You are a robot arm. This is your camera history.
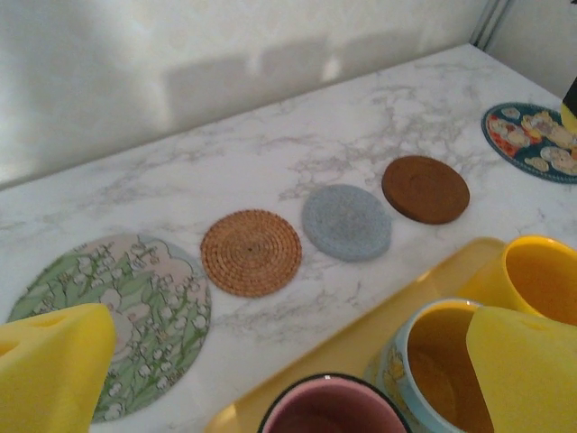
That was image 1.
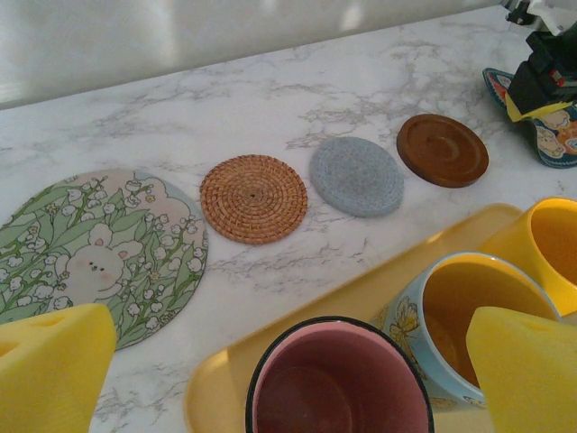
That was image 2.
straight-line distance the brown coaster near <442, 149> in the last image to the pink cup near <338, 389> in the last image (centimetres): 30
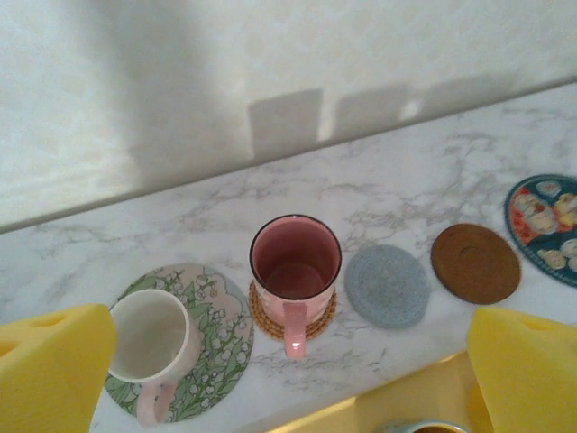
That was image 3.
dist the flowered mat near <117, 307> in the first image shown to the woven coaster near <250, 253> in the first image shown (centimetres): 14
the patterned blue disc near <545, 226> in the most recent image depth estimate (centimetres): 48
